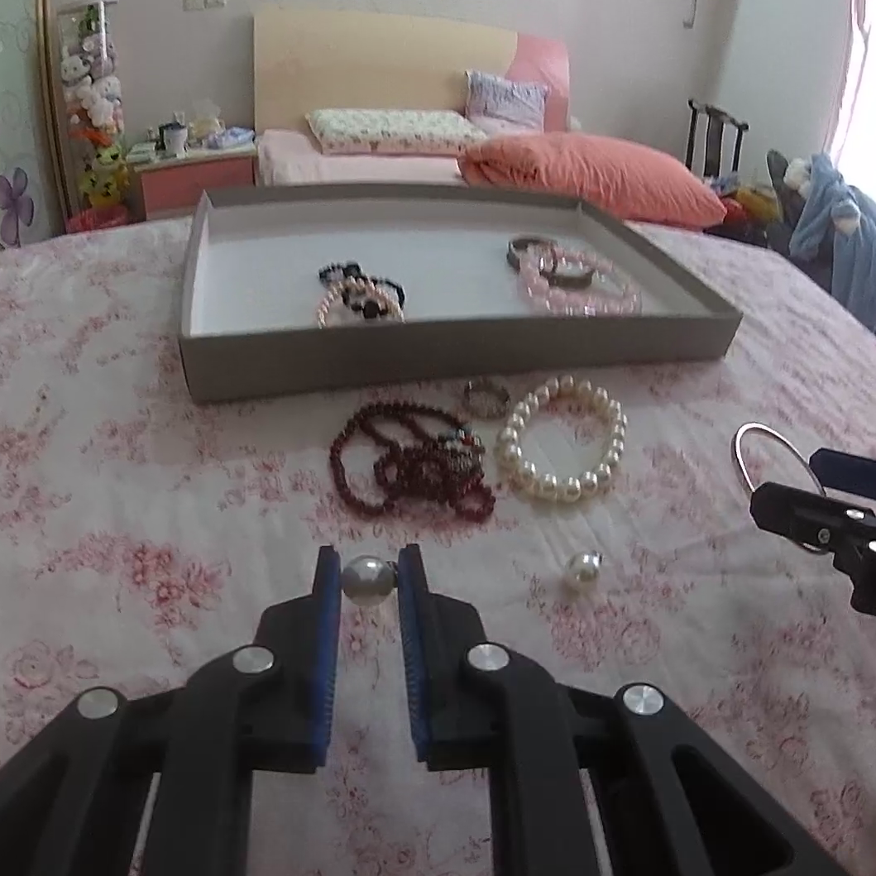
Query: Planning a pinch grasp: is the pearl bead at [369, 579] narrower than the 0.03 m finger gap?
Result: Yes
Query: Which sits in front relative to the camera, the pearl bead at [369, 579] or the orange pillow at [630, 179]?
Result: The pearl bead
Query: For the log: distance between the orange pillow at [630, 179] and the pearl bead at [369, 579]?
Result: 1.409 m
